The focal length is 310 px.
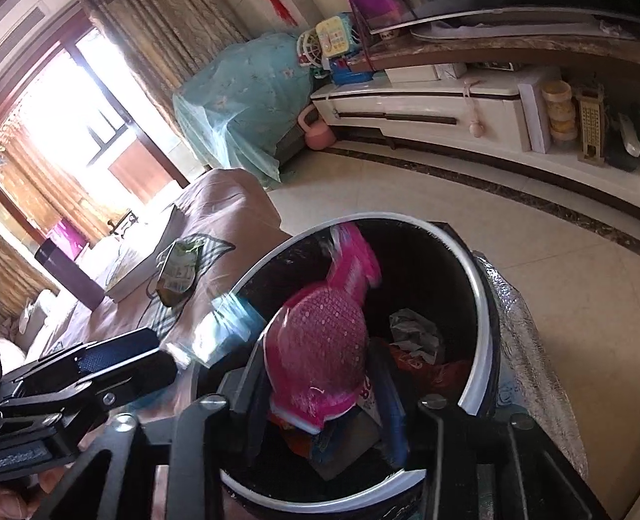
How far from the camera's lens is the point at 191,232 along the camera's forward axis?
46.2cm

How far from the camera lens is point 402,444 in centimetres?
6.9

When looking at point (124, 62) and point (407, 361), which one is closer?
point (407, 361)

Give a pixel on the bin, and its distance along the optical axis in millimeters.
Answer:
(476, 282), 140 millimeters

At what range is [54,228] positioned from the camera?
8.646ft

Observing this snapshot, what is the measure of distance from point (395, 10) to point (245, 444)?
52.99 inches

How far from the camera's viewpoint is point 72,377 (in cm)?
14.0

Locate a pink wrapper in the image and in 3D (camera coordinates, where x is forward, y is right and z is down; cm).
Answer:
(319, 337), at (10.6, 0.0, 2.7)

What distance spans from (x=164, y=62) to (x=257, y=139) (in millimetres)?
1310

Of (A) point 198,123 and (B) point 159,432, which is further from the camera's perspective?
(A) point 198,123

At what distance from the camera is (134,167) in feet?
10.128

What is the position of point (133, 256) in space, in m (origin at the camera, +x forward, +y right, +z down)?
(0.499, -0.349, -0.008)

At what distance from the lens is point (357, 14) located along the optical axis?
91.1 centimetres

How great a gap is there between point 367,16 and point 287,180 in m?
0.959

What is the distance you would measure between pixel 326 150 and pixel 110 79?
1986 millimetres

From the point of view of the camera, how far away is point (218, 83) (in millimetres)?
1615

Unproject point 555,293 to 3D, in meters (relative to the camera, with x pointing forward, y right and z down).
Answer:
(0.545, 0.535, 0.074)

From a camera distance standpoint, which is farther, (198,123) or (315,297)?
(198,123)

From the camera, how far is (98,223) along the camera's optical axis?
3.171 metres
